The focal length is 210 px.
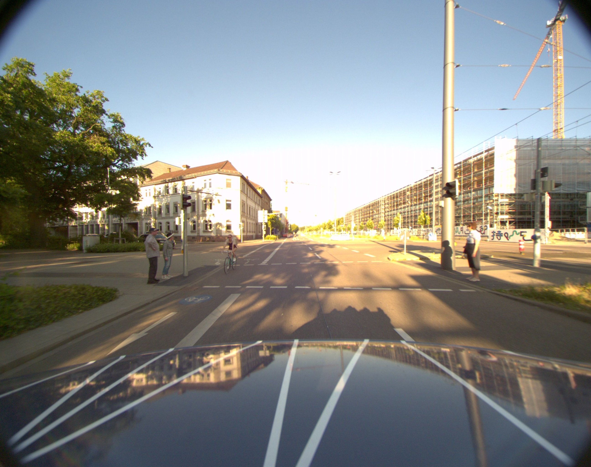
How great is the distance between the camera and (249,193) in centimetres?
4485

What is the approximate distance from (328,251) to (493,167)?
55.1 metres

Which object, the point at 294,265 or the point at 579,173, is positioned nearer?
the point at 294,265

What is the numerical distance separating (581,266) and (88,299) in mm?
16227

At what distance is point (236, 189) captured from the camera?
37216 millimetres

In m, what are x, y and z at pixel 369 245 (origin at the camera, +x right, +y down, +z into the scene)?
(7.81, 1.06, 22.29)

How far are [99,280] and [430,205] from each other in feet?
260

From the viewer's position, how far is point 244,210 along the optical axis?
40879 mm

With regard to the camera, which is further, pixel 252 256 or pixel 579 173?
pixel 579 173

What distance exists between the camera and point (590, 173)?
147 feet

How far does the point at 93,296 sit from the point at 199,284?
2850 mm

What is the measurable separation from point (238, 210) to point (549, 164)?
6670 cm

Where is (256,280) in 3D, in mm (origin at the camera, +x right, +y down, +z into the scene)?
(-1443, 1628, 7527)

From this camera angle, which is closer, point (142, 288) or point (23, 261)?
point (142, 288)

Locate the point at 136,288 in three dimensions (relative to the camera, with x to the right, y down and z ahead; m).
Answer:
(-5.07, 1.68, 6.57)

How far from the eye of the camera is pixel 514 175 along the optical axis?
44.9 m

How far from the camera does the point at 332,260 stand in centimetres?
1174

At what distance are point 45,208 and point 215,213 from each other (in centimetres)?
1893

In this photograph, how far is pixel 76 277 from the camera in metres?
7.85

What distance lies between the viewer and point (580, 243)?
87.1 feet

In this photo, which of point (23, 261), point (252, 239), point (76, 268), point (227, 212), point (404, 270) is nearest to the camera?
point (404, 270)

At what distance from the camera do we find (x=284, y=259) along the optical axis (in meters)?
13.2

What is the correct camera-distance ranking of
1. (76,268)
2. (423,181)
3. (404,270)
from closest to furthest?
1. (404,270)
2. (76,268)
3. (423,181)
